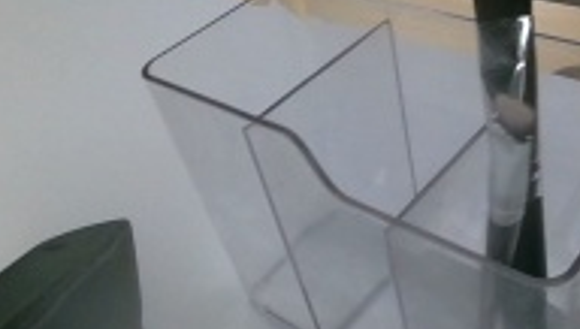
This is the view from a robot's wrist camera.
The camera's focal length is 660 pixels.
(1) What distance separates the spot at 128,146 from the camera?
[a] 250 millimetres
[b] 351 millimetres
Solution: b
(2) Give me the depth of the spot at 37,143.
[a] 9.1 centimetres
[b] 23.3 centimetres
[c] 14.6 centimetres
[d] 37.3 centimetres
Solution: d
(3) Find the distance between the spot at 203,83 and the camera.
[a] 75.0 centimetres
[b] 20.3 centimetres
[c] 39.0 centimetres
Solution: b
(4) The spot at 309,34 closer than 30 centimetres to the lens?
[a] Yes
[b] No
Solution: a
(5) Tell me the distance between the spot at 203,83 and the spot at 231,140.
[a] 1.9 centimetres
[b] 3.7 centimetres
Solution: b
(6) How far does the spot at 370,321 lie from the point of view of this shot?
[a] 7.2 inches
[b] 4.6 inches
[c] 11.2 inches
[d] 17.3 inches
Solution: a
